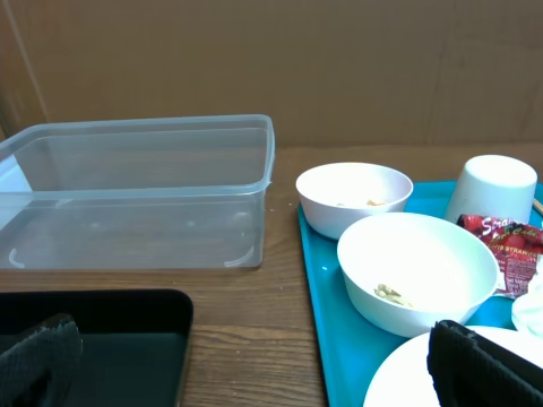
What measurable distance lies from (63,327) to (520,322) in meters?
0.307

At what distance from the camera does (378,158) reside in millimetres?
562

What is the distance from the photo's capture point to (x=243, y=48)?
520mm

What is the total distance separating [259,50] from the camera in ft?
1.705

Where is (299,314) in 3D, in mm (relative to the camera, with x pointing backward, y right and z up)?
(-312, 23, -94)

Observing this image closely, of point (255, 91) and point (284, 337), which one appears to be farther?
point (255, 91)

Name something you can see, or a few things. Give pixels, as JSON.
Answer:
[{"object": "tub", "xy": [119, 189]}]

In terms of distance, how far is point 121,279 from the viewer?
35.6 cm

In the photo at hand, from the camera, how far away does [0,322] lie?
0.958 ft

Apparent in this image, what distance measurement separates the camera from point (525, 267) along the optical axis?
0.311 m

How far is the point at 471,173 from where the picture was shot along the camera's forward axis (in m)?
0.345

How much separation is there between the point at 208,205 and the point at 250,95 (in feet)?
0.969

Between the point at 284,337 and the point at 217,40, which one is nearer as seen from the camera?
the point at 284,337

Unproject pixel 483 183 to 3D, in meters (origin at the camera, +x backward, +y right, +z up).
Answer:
(-0.333, 0.188, 0.018)

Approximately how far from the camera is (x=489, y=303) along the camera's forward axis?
312mm

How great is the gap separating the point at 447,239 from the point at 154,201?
257 mm

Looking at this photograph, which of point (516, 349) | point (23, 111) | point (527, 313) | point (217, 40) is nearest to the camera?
point (516, 349)

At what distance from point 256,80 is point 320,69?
0.311ft
